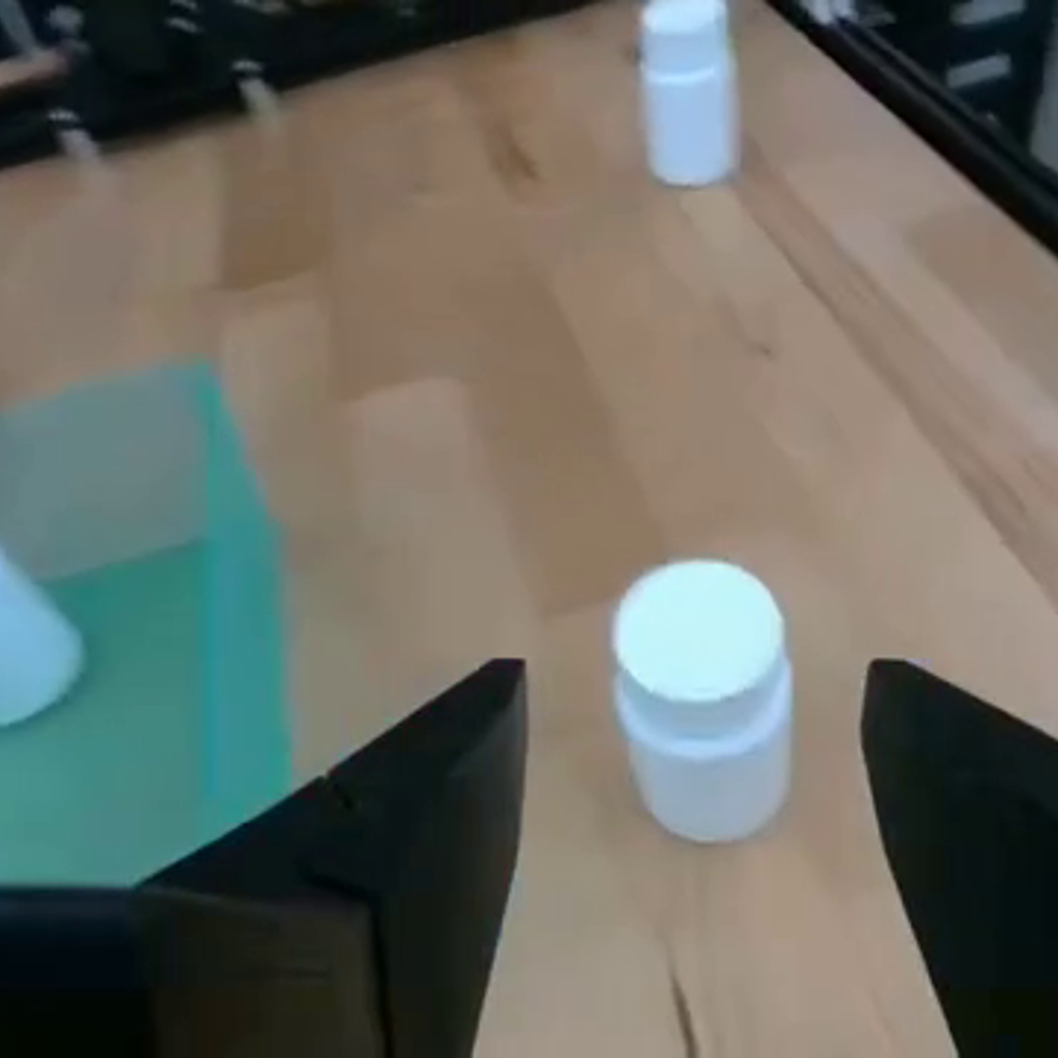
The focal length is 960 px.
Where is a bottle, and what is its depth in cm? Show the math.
Position in the image: (686, 60)
Opposite edges: (646, 95), (737, 90)
Size in the image = √((737 - 646)² + (95 - 90)²) = 91 px
Actual size ≈ 3.9 cm
Distance from the camera = focal length × actual size / size in the image = 960 × 3.9 / 91 = 41.1 cm
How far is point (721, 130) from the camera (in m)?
0.42
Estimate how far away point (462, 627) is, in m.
0.30
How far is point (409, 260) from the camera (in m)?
0.43
